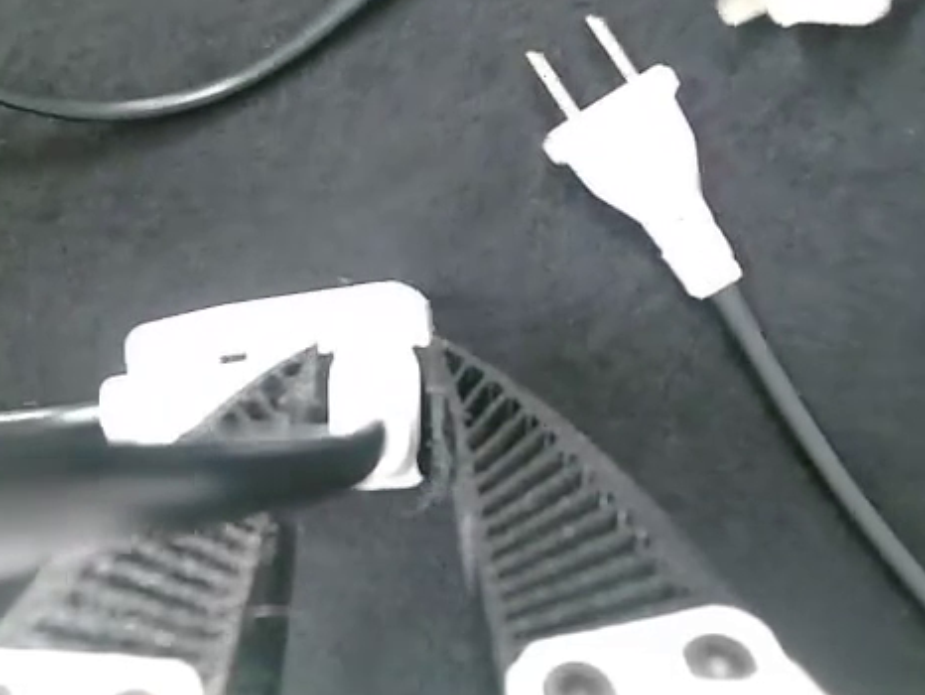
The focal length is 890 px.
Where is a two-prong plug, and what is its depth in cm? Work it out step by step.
Location: (628, 143)
Edge pixels: (583, 178), (696, 141)
Span in the image = √((696 − 583)² + (178 − 141)²) = 119 px
Physical span ≈ 2.2 cm
Distance = focal length × physical span / span in the image = 890 × 2.2 / 119 = 16.5 cm
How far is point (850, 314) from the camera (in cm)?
17.1
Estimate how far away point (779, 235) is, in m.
0.174
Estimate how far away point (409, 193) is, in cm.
17.8
